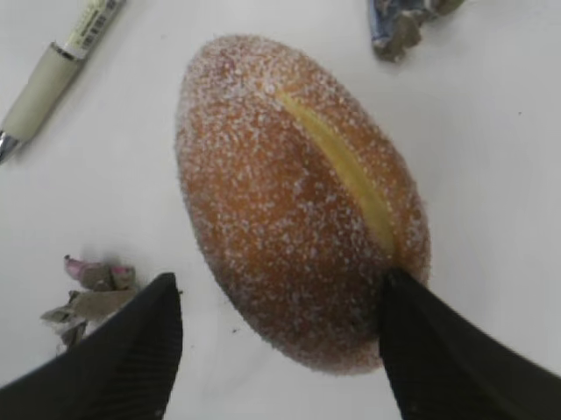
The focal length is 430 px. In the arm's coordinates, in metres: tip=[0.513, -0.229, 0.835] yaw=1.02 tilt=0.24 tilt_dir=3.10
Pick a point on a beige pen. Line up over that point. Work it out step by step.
Beige pen: at (57, 69)
Spot straight below the gripper: (278, 284)
Offset right in the image ≈ -0.085 m
Offset up in the image ≈ 0.060 m
Image right, in the arm's axes = (cos(yaw), sin(yaw)) = (cos(1.02), sin(1.02)) = (0.523, 0.852)
Image up, in the arm's axes = (-sin(yaw), cos(yaw)) = (-0.852, 0.523)
Move = offset right × image right + offset up × image up = -0.085 × (0.523, 0.852) + 0.060 × (-0.852, 0.523) = (-0.096, -0.041) m
Target = tip + move = (0.513, -0.229) + (-0.096, -0.041) = (0.417, -0.270) m
Length of the move = √((-0.096)² + (-0.041)²) = 0.104 m
Lined up before moving (within 0.02 m)? 0.104 ≥ 0.02, so no
